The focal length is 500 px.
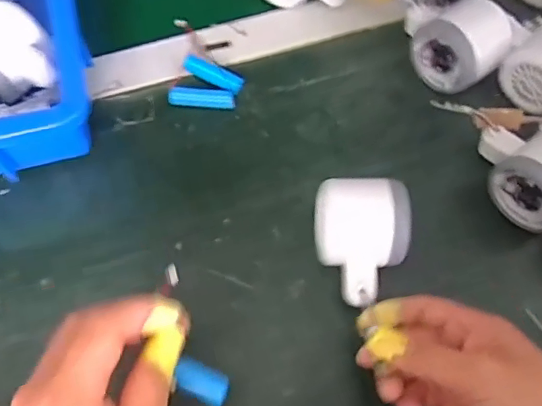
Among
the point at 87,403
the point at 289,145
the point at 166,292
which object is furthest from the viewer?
the point at 289,145

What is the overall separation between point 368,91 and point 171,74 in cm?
16.5

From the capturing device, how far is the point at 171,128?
0.404 meters

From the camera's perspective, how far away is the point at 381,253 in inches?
12.93

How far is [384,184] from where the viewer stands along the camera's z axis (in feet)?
1.076

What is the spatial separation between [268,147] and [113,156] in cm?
12.4

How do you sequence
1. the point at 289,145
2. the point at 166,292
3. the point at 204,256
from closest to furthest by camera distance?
the point at 166,292 < the point at 204,256 < the point at 289,145

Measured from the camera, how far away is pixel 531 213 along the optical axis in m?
0.360

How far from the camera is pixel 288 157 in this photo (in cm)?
39.7

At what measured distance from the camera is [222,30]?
43.9 centimetres

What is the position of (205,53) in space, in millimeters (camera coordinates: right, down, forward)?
(-56, -126, 428)

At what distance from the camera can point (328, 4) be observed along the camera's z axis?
1.428ft

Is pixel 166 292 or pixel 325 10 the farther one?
pixel 325 10

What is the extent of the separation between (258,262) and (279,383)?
0.278ft

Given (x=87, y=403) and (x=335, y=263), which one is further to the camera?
(x=335, y=263)

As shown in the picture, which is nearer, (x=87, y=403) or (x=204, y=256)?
(x=87, y=403)

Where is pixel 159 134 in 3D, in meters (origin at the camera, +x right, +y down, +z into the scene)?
(-0.090, -0.054, 0.402)

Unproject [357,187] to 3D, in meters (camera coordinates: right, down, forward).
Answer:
(0.057, -0.010, 0.332)

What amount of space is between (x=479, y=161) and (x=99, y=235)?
293 millimetres

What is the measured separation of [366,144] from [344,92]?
48mm

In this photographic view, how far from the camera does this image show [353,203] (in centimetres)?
33.0

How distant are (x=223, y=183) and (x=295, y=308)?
110 mm

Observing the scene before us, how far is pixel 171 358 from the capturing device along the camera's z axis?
0.257 metres
